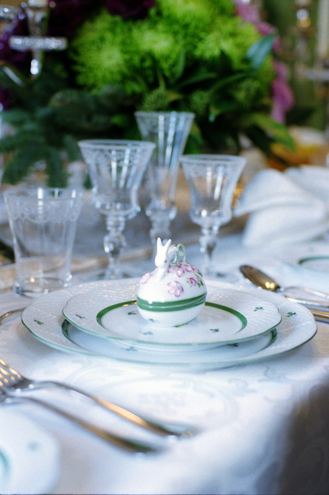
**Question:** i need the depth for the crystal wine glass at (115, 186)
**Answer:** The depth is 92.8 cm.

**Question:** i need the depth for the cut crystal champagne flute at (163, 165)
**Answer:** The depth is 103.4 cm.

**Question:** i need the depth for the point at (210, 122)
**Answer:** The depth is 124.0 cm.

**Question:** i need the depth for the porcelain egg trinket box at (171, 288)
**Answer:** The depth is 66.3 cm.

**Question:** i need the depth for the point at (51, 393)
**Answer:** The depth is 60.0 cm.

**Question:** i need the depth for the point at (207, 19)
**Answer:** The depth is 118.7 cm.

